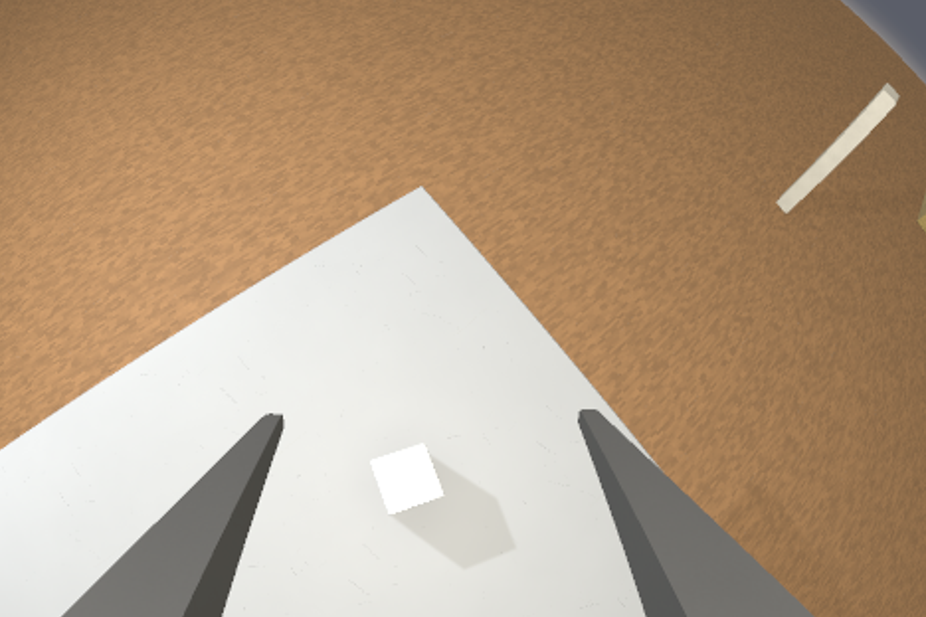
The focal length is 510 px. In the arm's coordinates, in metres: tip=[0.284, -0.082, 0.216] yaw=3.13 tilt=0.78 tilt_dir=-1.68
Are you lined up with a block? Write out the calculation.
Block: pixel (406, 479)
Spot straight below the gripper: (398, 477)
Error right in the picture ≈ 0.007 m
Error up in the picture ≈ -0.002 m
Picture right, in the arm's axes = (cos(yaw), sin(yaw)) = (cos(3.13), sin(3.13)) = (-1.000, 0.012)
Picture up, in the arm's axes = (-sin(yaw), cos(yaw)) = (-0.012, -1.000)
Move = error right * picture right + error up * picture up = 0.007 * (-1.000, 0.012) + (-0.002) * (-0.012, -1.000) = (-0.007, 0.002) m
Target = tip + move = (0.284, -0.082) + (-0.007, 0.002) = (0.277, -0.080) m
Distance to move = sqrt((-0.007)^2 + 0.002^2) = 0.007 m
Lined up (within 0.02 m)? 0.007 < 0.02, so yes
